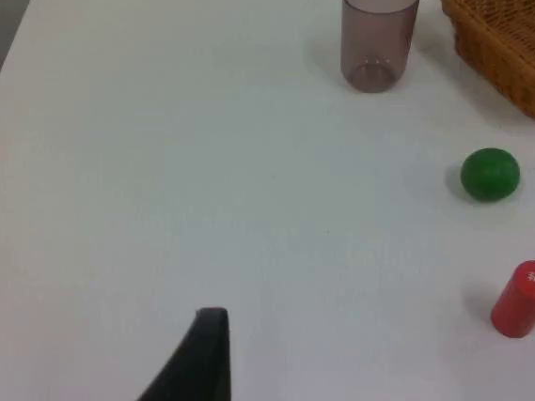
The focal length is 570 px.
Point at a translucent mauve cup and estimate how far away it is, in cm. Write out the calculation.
Position in the image: (380, 29)
Endpoints: (341, 30), (412, 32)
Span in pixels = sqrt((412 - 341)^2 + (32 - 30)^2) = 71 px
True span: about 6.4 cm
Depth = focal length * true span / span in pixels = 570 * 6.4 / 71 = 51.4 cm
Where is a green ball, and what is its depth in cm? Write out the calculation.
Position in the image: (491, 175)
Endpoints: (490, 147), (490, 202)
Span in pixels = 202 - 147 = 55 px
True span: about 4.4 cm
Depth = focal length * true span / span in pixels = 570 * 4.4 / 55 = 45.6 cm
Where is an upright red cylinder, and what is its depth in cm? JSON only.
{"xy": [517, 300], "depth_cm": 36.8}
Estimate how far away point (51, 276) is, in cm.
46.7
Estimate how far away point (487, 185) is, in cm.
45.5
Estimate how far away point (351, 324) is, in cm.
41.8
